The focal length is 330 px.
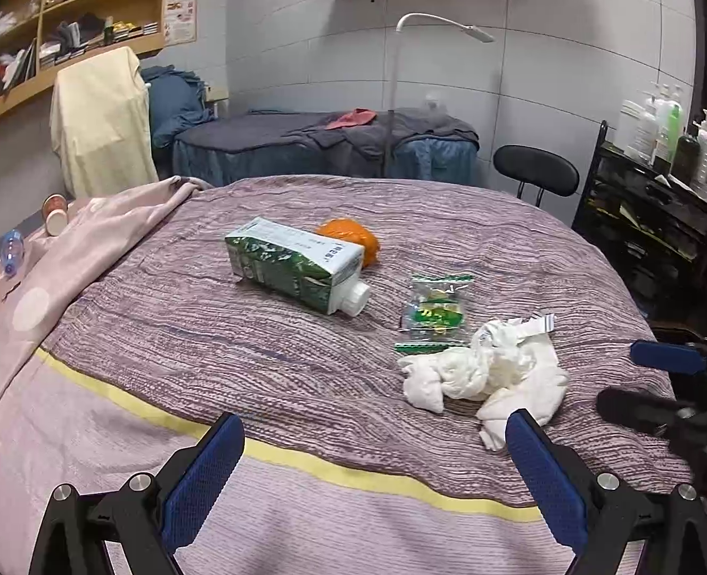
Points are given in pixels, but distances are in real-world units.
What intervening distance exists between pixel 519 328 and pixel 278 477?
0.218 metres

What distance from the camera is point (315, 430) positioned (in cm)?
16.4

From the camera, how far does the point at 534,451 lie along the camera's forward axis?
0.079 meters

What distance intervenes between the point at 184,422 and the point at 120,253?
371mm

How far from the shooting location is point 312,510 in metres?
0.126

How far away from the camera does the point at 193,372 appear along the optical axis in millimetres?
194

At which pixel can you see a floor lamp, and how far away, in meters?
(393, 79), 1.287 meters

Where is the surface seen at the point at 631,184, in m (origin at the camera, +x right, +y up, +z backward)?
(0.599, 0.250, -0.500)

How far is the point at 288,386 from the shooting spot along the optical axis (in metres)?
0.191

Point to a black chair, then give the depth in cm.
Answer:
(534, 169), 89.9 cm

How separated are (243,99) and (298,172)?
6.366ft

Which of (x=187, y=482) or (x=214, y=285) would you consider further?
(x=214, y=285)

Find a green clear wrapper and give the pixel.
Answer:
[436, 310]

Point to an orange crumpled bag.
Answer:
(351,238)

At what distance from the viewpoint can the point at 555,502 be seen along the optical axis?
60 mm

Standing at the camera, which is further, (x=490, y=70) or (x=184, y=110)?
(x=184, y=110)

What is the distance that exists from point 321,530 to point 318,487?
0.077 feet

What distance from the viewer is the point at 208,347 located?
229mm

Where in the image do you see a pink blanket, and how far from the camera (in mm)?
(108, 230), 402 mm

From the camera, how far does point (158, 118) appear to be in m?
1.635

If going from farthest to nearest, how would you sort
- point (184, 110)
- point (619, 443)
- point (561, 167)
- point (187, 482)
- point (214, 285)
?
point (184, 110) → point (561, 167) → point (214, 285) → point (619, 443) → point (187, 482)

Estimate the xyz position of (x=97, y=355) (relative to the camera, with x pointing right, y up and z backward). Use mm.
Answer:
(-229, -52, -220)

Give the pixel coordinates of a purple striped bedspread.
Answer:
[279,369]
